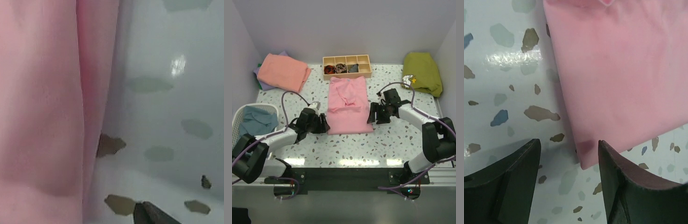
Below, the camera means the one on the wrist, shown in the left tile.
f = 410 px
The spot at pixel (143, 215) — depth? Use a full sentence.

From the look of it, the spot at pixel (143, 215) is 0.135 m from the camera.

Need depth of the spot at pixel (147, 83) from the camera. Use a full sentence.

The camera's distance to the spot at pixel (147, 83) comes out to 0.156 m.

Which sits in front relative to the camera, the spot at pixel (116, 184) or the spot at pixel (122, 10)? Use a full sentence.

For the spot at pixel (116, 184) versus the spot at pixel (122, 10), closer to the camera is the spot at pixel (122, 10).

